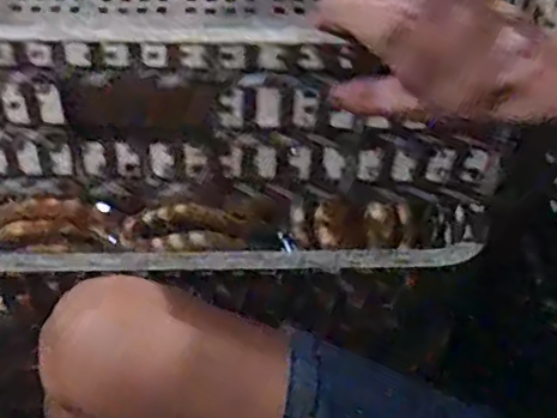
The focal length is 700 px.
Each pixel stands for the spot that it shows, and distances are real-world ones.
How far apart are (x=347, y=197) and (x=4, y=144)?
0.250 m

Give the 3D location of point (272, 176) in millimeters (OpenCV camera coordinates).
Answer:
(-6, -23, 511)

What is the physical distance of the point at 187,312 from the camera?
422mm

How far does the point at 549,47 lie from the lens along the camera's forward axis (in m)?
0.387

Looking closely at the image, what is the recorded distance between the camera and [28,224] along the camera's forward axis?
0.614 m

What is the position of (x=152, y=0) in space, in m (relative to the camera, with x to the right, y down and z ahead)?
(-0.138, -0.226, 0.760)

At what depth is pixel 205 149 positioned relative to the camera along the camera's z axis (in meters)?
0.489

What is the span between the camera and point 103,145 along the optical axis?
0.479 m

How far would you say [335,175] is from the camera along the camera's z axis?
1.687 ft

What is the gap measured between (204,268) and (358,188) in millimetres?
126

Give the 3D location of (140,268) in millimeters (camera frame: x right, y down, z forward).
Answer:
(-101, 44, 504)

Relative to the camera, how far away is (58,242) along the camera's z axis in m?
0.609

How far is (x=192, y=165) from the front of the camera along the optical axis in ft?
1.644

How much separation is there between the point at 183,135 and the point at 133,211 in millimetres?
148

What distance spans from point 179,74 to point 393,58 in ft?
0.432

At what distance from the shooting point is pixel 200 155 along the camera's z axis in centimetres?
49.3
